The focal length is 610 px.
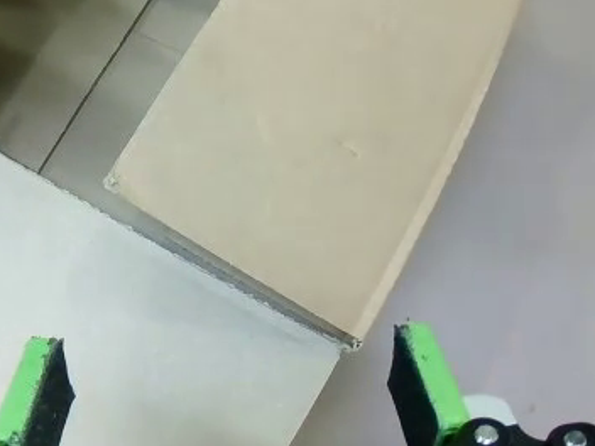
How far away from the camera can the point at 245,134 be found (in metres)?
0.242

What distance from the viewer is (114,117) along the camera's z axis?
1.258 feet

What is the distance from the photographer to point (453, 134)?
268mm

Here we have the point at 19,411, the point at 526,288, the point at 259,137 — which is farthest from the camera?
the point at 526,288

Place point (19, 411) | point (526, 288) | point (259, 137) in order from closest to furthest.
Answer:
1. point (19, 411)
2. point (259, 137)
3. point (526, 288)

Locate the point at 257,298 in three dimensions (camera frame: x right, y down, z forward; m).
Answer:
(-0.017, 0.033, 0.264)

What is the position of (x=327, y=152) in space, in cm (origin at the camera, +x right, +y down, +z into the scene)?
(1.2, -2.9, 25.1)

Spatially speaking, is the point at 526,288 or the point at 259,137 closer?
the point at 259,137

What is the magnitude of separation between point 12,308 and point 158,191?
0.329ft

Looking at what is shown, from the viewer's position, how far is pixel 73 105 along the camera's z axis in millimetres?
385

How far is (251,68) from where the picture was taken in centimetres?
24.3

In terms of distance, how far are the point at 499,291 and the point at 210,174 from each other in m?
0.209

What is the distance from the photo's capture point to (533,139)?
1.238 feet

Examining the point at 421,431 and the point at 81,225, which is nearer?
the point at 421,431

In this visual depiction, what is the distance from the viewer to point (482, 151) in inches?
14.83

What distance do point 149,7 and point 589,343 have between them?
0.367 meters

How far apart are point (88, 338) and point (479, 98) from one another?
8.21 inches

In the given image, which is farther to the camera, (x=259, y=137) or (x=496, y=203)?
(x=496, y=203)

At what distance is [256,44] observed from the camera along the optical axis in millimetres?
244

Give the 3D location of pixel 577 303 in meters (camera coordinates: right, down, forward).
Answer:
(0.176, 0.052, 0.357)

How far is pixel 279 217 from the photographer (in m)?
0.245

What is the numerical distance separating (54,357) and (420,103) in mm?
191
